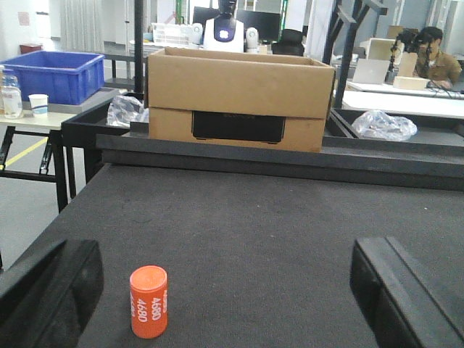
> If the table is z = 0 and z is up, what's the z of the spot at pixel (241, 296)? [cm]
Approx. 0.0cm
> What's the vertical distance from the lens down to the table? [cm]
Approx. 39.0cm
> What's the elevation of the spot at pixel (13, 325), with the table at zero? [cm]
Approx. 32.9cm
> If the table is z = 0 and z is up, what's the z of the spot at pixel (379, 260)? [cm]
Approx. 33.4cm
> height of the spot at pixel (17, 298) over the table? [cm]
Approx. 32.9cm
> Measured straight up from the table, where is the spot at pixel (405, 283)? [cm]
Approx. 33.4cm
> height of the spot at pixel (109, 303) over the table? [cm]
Approx. 0.0cm
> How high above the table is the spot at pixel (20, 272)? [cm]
Approx. 32.9cm
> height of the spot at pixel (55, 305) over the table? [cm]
Approx. 32.7cm
